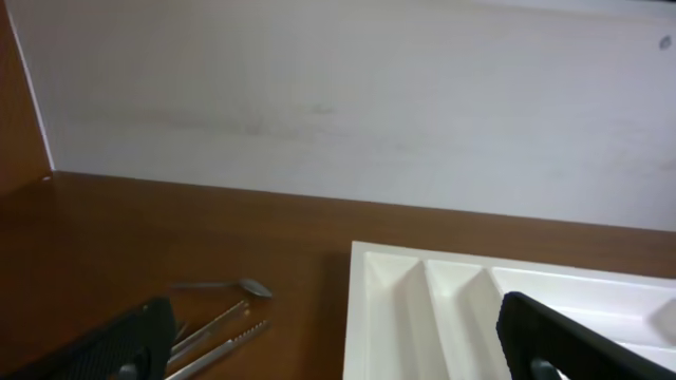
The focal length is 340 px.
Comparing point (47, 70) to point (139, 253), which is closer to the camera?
point (139, 253)

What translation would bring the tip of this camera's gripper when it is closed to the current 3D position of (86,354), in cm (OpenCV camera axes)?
(-4.7, -0.3, -3.2)

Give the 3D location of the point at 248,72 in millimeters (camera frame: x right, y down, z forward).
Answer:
(-152, -200, 576)

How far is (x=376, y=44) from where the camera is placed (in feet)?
1.809

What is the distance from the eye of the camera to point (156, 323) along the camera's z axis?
0.087 metres

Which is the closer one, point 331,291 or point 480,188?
point 331,291

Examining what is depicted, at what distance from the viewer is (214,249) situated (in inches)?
19.26

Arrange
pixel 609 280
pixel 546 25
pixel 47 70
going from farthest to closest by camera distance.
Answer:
pixel 47 70
pixel 546 25
pixel 609 280

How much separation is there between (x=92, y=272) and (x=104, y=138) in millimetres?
318

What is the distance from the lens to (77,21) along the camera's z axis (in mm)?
556

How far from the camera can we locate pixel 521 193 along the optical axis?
0.656m

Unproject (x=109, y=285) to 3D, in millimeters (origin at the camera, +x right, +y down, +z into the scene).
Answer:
(-277, 114, 409)

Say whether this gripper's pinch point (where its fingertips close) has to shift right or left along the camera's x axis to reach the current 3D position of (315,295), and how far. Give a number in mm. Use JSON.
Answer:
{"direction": "left", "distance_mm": 29}

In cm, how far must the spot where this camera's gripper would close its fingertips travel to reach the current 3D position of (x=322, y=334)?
30.9

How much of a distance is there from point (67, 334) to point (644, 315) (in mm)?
686

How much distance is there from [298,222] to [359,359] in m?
0.305

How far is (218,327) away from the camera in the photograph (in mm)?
372

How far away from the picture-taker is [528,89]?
0.572 meters

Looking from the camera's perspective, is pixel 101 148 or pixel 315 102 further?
pixel 101 148

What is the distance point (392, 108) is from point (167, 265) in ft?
1.394

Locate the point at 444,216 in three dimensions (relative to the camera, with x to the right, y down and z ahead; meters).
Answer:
(0.195, 0.048, 0.637)

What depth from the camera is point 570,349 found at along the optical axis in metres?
0.067

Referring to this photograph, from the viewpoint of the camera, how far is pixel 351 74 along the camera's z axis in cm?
57.2

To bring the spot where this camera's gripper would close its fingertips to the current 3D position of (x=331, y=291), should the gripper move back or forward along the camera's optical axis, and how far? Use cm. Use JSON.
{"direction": "forward", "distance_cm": 34.2}

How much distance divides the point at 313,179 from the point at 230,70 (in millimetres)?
240

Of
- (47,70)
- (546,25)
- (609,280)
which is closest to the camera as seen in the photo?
(609,280)

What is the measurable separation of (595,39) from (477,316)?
1.550ft
